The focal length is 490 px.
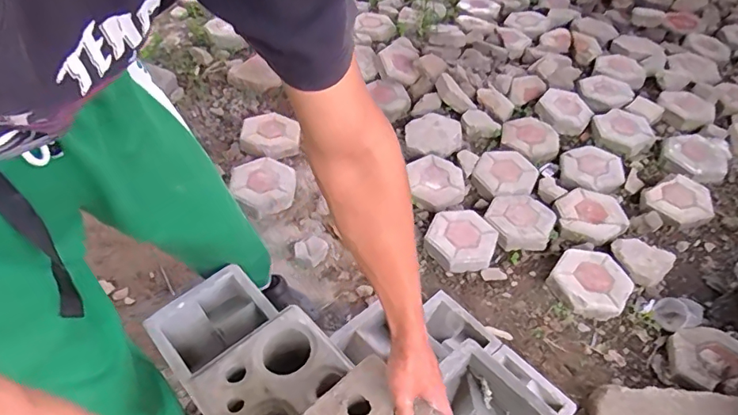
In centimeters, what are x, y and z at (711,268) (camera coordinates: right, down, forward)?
(96.1, 17.2, 137.5)

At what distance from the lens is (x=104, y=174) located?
1.913 feet

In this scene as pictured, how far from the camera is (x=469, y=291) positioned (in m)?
1.359

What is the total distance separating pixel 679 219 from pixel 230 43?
1669mm

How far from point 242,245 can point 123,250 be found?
620mm

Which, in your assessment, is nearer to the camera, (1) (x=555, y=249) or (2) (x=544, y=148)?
(1) (x=555, y=249)

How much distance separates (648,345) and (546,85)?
0.996 m

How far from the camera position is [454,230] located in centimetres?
143.8

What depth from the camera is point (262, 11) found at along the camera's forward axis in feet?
0.974

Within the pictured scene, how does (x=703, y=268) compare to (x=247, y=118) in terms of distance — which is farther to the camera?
(x=247, y=118)

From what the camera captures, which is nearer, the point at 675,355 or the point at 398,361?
the point at 398,361

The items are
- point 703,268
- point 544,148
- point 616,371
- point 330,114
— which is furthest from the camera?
point 544,148

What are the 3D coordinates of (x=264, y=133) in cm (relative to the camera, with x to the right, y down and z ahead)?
(-34.7, -24.7, 163.3)

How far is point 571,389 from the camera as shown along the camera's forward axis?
3.752 feet

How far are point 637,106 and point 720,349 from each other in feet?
3.094

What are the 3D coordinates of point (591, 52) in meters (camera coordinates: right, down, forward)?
(0.889, -0.618, 1.955)

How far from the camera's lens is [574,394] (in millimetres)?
1131

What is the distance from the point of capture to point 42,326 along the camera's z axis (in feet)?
1.915

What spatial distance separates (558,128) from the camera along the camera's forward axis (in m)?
1.714

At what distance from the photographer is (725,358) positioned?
1170mm

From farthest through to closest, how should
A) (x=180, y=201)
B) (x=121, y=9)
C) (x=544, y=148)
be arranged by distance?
(x=544, y=148), (x=180, y=201), (x=121, y=9)

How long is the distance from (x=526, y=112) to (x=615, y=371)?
3.140ft

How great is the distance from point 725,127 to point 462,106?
3.103ft
